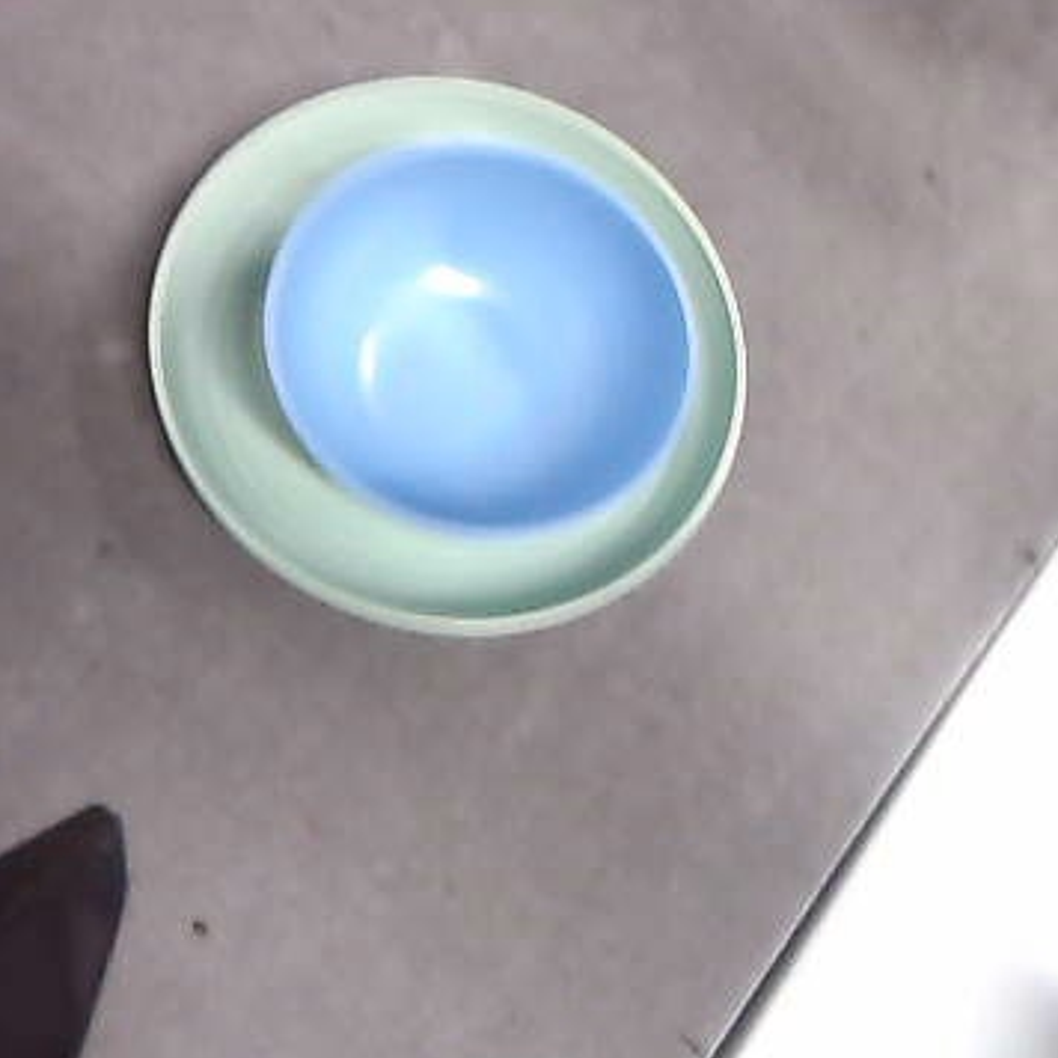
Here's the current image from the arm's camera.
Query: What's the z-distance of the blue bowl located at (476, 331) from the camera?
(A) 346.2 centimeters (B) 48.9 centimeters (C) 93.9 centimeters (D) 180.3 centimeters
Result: B
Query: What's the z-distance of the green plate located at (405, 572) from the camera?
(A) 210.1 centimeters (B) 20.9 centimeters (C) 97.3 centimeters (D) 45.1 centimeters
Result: D
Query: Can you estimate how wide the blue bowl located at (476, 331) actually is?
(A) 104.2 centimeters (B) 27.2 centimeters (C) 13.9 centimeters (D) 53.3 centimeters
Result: C
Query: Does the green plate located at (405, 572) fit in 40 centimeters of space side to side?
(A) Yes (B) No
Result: A
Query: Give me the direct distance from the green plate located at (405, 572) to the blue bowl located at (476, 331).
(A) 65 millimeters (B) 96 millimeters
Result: B
